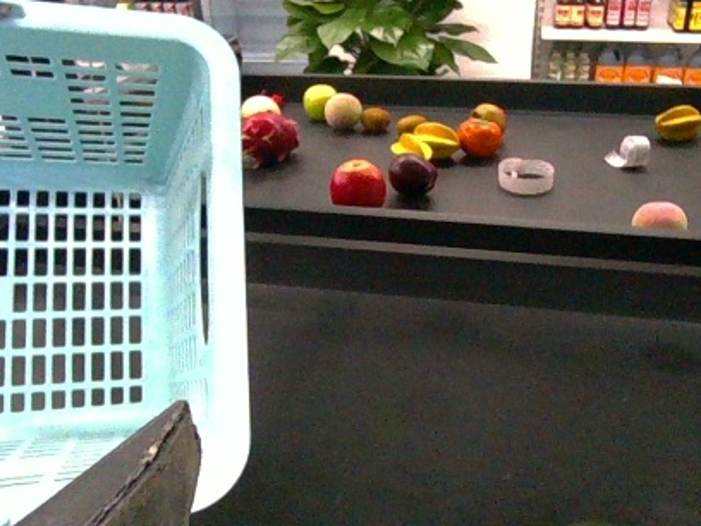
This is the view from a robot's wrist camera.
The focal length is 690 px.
Operator: Report the depth difference of the point at (x=643, y=112) with respect to the point at (x=430, y=525). In mm, please.
Robot: 869 millimeters
Operator: What's the range from the camera to the point at (x=236, y=413) (mm)?
Robot: 349 millimeters
Operator: What's the additional depth of the point at (x=402, y=169) compared with the point at (x=598, y=464) (mm)?
Robot: 522 millimeters
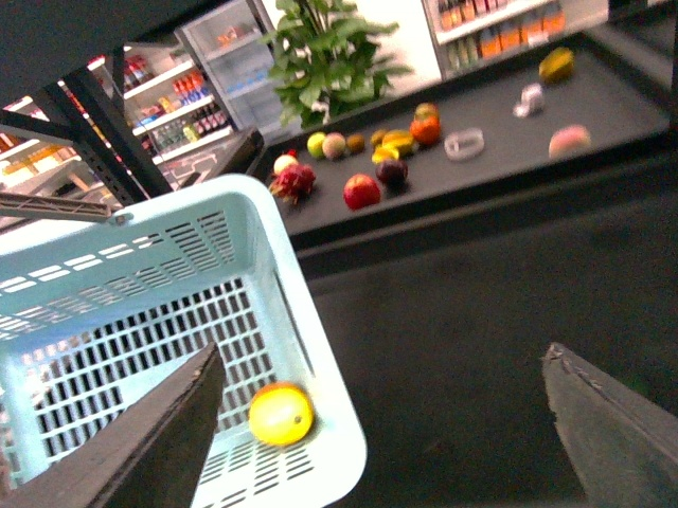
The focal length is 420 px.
Operator: Report the depth difference of the point at (x=624, y=346) with respect to the point at (x=346, y=457). In mm, please.
Robot: 210 millimeters
Operator: What's the range from the camera to the point at (x=432, y=138) (mm)?
Robot: 1213 millimeters
Operator: What's the additional depth of the point at (x=14, y=121) compared with the point at (x=141, y=348) (mm)?
Robot: 207 millimeters
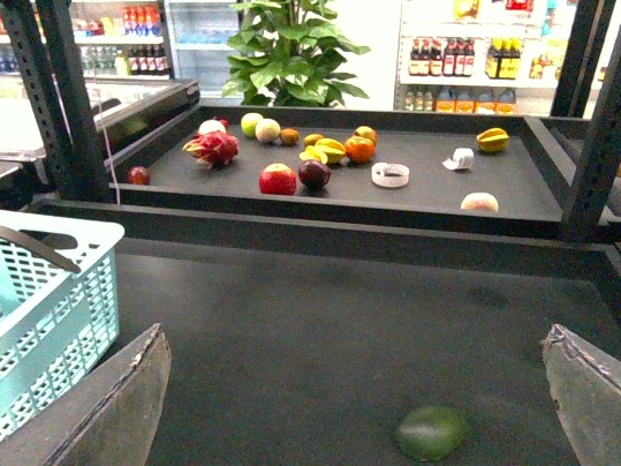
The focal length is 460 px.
Operator: Report the depth difference of the point at (x=186, y=271) with respect to the point at (x=263, y=405). In mm, please.
Robot: 267 millimeters
Operator: What's the range from the camera to the point at (x=522, y=307) (mm)?
Robot: 781 millimeters
